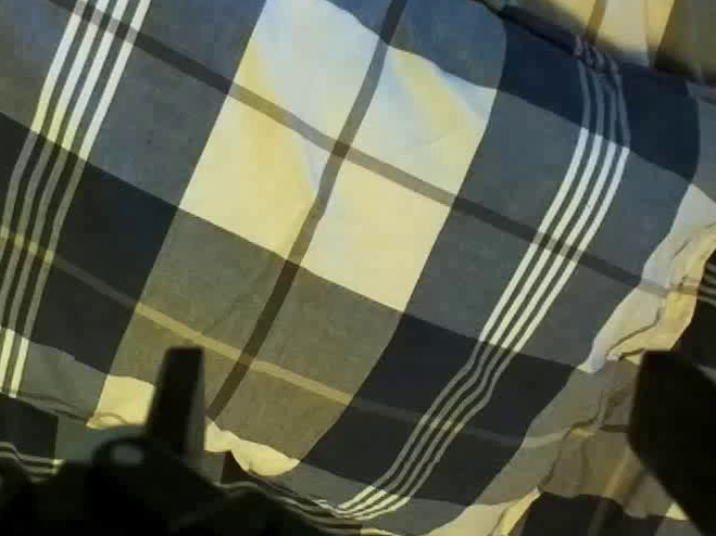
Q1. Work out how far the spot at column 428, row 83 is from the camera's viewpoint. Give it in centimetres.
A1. 50.1cm

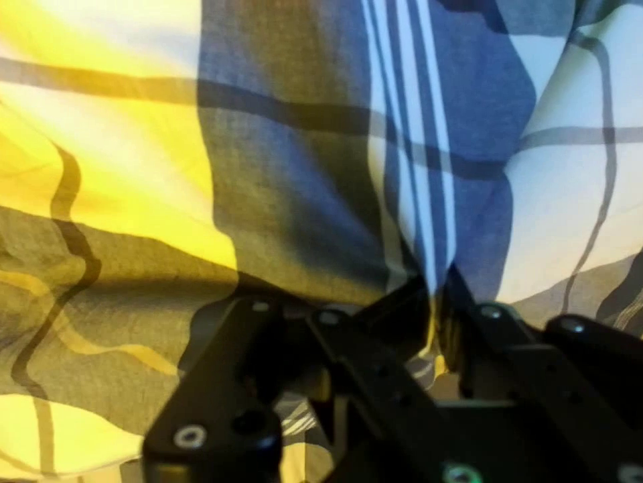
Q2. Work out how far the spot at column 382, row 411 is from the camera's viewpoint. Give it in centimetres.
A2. 8.4cm

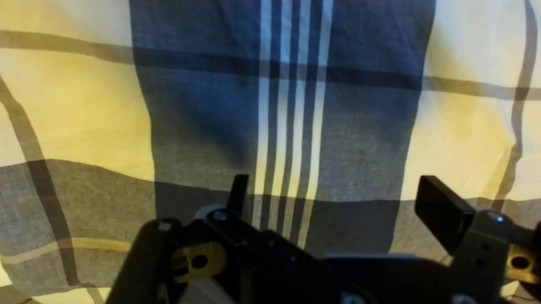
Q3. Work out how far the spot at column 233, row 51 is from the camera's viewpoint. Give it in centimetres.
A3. 16.2cm

